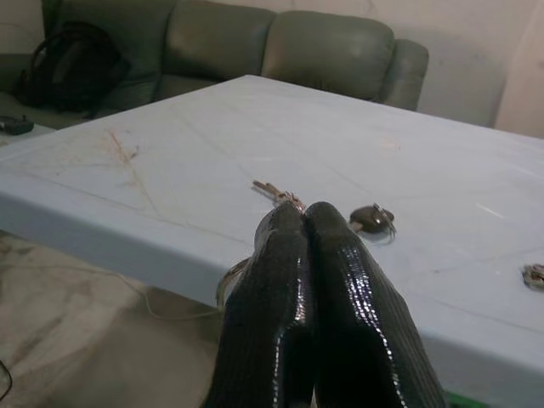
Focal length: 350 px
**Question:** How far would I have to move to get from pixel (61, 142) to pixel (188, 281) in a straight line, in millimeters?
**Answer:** 215 millimeters

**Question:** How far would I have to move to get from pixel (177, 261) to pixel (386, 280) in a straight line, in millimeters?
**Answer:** 193 millimeters

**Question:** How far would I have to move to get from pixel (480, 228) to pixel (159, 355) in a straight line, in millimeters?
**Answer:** 882 millimeters

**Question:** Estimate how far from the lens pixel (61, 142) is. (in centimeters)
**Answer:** 34.0 centimeters

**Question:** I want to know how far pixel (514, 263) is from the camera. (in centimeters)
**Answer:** 27.1 centimeters

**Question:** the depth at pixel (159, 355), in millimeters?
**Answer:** 927 millimeters

